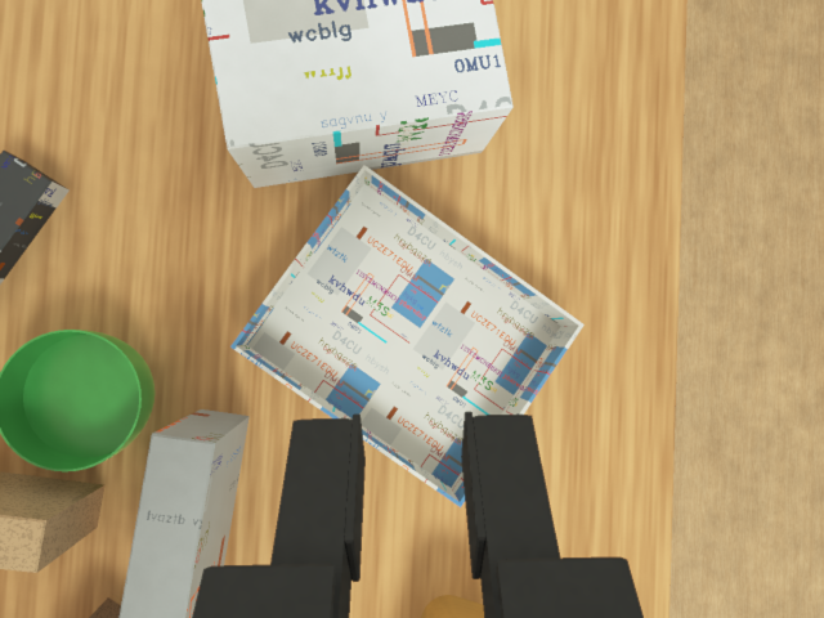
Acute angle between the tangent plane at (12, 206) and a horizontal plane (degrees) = 0
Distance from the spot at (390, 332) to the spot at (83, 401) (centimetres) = 16.2
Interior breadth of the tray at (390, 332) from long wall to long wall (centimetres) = 10.8
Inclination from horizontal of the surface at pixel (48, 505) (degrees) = 90
